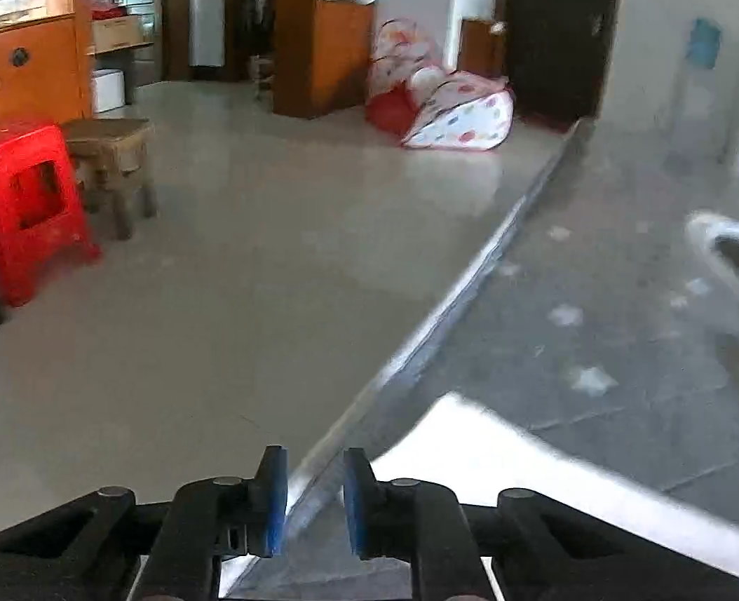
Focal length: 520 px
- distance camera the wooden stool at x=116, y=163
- I'd say 1.52 m.
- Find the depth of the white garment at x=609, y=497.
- The white garment at x=609, y=497 sits about 0.19 m away.
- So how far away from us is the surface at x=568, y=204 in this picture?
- About 0.48 m.
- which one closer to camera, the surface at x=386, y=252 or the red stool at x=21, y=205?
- The red stool at x=21, y=205.
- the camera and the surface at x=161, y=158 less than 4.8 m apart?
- Yes
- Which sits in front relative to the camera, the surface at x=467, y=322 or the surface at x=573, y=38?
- That would be the surface at x=467, y=322.
